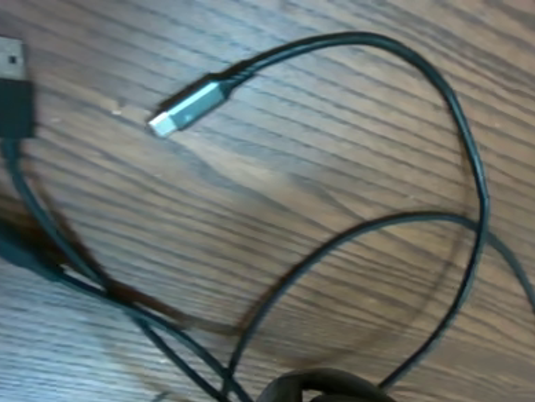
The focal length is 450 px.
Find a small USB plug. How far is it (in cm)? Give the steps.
Location: (0, 84)
Endpoints: (3, 37), (3, 138)
Apparent size = 138 − 37 = 101 px
Physical size ≈ 3.1 cm
Depth = focal length × physical size / apparent size = 450 × 3.1 / 101 = 13.8 cm
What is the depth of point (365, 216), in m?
0.215
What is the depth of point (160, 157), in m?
0.169
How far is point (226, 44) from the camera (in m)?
0.166
